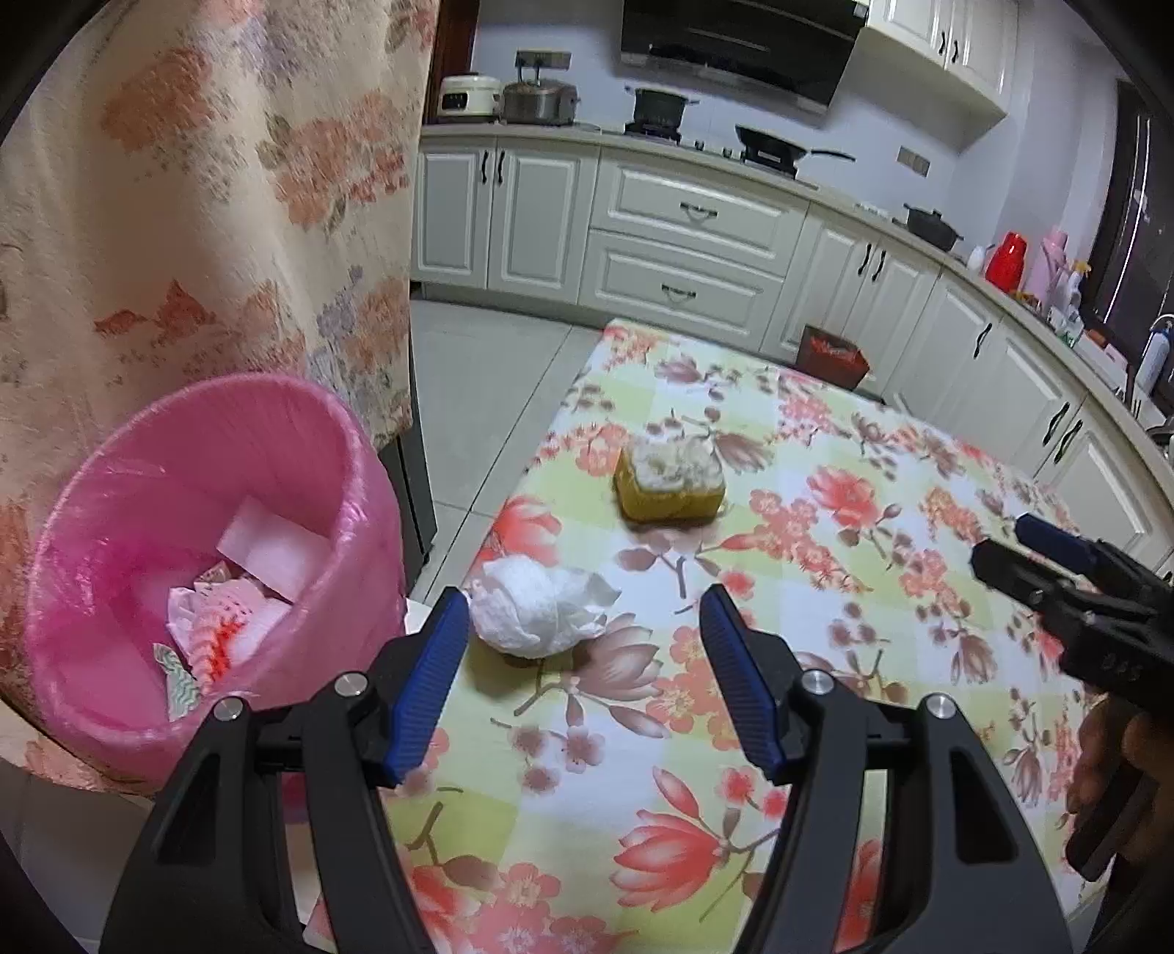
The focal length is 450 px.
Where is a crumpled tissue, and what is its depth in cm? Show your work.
Pixel: (535, 605)
Edge pixels: (524, 658), (547, 566)
Apparent size = sqrt((547 - 524)^2 + (658 - 566)^2) = 95 px
Real size: about 4.4 cm
Distance = focal length * real size / apparent size = 450 * 4.4 / 95 = 20.8 cm
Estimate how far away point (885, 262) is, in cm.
123.4
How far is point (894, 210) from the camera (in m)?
1.448
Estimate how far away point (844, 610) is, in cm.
25.6
